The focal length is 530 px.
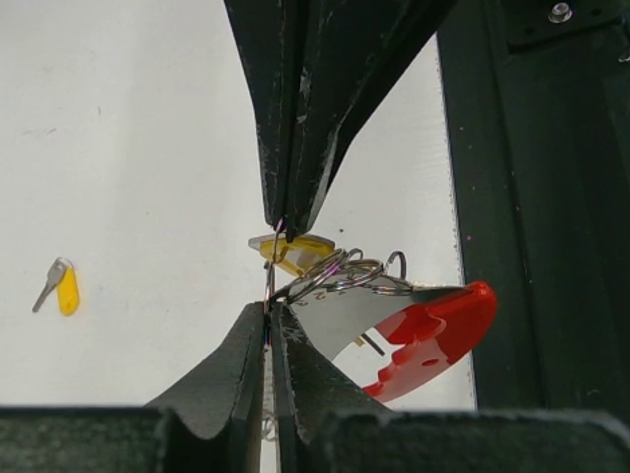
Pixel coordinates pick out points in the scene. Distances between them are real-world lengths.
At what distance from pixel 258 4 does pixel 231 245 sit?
0.321 m

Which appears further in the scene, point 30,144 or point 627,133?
point 30,144

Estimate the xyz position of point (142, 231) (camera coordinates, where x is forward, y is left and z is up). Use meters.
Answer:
(0.455, 0.152, 0.005)

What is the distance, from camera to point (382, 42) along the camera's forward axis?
0.100m

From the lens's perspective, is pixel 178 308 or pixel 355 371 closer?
pixel 355 371

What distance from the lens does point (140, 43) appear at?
0.562 metres

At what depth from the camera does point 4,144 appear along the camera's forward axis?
1.931 ft

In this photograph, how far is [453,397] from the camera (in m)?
0.312

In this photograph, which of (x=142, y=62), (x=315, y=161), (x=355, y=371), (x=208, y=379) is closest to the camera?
(x=208, y=379)

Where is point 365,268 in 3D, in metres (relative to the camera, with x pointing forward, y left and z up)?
(0.149, -0.014, -0.009)

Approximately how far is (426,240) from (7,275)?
409mm

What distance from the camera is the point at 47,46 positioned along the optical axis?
633 mm

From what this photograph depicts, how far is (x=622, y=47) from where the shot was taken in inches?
13.98

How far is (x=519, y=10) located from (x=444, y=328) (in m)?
0.302

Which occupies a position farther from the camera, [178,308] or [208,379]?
[178,308]

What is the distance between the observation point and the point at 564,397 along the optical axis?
0.290 m

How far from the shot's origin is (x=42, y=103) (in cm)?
59.0

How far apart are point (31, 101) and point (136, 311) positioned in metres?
0.342

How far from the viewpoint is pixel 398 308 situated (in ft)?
0.533

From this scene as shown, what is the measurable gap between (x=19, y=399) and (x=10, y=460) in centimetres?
48.5

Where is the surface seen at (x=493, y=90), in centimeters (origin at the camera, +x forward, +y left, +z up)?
(38.2, -12.5, 10.2)

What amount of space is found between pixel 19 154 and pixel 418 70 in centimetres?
44.3

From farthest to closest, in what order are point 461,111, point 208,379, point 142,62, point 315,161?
point 142,62 → point 461,111 → point 315,161 → point 208,379
